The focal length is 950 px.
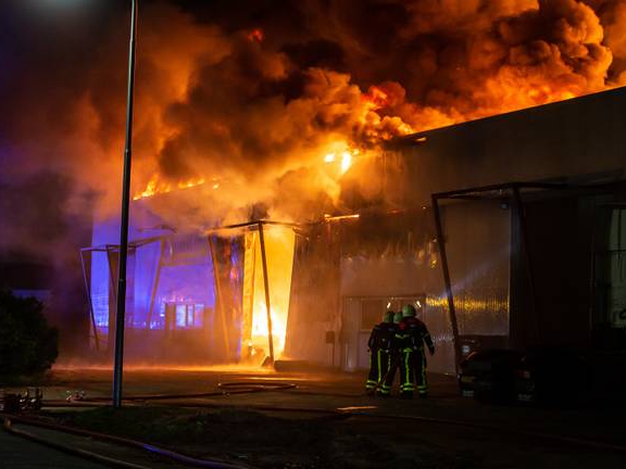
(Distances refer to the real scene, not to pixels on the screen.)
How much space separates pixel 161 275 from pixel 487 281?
16279 millimetres

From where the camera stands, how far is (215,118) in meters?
27.2

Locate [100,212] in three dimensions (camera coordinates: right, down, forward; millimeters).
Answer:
(-8111, -851, 35851)

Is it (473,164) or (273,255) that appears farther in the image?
(273,255)

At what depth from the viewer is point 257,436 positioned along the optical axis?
11.2 metres

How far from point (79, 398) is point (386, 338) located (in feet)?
18.7

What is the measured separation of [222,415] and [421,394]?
616cm

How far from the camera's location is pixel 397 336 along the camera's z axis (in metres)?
17.6

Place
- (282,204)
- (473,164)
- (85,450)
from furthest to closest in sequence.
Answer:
(282,204) → (473,164) → (85,450)

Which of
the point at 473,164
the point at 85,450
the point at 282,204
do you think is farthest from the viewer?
the point at 282,204

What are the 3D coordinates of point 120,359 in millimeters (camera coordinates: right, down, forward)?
(-2812, 1830, 13698)

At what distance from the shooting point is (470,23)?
31.3 m

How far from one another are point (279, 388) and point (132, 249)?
19874mm

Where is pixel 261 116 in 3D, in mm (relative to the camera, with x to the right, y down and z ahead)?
(-1427, -3259, 26093)

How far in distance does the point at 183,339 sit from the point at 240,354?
4103 mm

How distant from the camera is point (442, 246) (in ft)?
72.2

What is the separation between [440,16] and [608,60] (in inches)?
227

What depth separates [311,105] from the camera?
2564cm

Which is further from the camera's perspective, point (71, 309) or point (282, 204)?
point (71, 309)

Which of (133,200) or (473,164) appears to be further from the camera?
(133,200)

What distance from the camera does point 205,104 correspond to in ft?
89.4

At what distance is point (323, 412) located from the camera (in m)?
14.5

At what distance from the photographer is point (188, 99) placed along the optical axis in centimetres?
2793
